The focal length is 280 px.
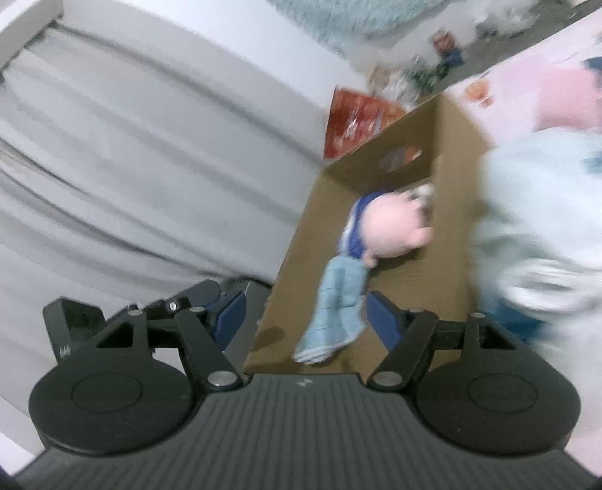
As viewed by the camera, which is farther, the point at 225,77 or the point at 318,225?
the point at 225,77

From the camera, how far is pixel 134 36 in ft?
3.470

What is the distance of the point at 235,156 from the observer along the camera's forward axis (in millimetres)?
1415

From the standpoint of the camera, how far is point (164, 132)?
1.229 m

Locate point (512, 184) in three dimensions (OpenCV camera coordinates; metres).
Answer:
(0.151, -0.033, 0.160)

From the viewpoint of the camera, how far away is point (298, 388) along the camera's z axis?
5.4 centimetres

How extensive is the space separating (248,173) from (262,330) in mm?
1149

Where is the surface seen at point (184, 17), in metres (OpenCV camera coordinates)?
(-0.624, -1.122, 1.066)

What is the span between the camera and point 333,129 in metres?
1.442

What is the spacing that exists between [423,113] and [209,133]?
4.210 ft

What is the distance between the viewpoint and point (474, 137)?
0.255m

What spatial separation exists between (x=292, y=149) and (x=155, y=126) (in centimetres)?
80.2

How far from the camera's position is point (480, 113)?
14.21 inches

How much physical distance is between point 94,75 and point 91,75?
0.050ft

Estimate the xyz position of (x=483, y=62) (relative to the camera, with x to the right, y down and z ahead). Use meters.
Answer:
(0.958, -0.891, 1.056)

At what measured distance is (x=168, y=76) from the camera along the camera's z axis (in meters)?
1.248

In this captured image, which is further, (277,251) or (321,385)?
(277,251)

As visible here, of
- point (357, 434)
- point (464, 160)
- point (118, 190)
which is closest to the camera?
point (357, 434)

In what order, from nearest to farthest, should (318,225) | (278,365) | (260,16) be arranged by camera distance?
(278,365) → (318,225) → (260,16)

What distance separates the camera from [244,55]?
1220 mm

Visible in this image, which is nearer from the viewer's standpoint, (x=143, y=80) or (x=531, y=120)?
(x=531, y=120)

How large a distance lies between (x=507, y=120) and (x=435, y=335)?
39.2cm

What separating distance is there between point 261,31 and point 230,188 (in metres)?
0.944
